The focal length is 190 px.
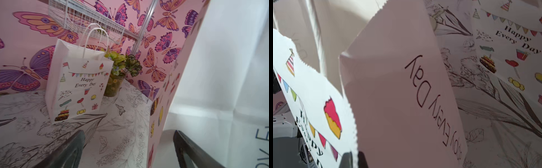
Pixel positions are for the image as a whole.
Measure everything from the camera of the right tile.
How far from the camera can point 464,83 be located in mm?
631

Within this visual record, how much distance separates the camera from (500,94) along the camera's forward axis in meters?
0.59

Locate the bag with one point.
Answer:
(393, 82)

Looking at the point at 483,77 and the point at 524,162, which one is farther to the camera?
the point at 483,77

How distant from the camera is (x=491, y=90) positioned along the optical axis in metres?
0.60

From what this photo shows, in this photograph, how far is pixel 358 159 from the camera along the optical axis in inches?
3.42

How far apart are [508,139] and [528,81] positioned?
135 millimetres

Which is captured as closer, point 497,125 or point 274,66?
point 274,66

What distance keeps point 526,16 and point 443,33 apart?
0.38m

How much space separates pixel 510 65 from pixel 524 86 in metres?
0.06

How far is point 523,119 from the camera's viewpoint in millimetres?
550

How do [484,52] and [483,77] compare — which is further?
[483,77]

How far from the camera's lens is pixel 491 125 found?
55.8cm

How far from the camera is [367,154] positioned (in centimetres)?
9.4

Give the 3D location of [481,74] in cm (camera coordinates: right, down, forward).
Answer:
(20.3, -3.0, 63.1)

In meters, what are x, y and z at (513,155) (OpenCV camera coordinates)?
(0.219, 0.140, 0.519)

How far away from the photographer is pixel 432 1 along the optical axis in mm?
866

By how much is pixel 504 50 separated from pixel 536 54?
0.07m
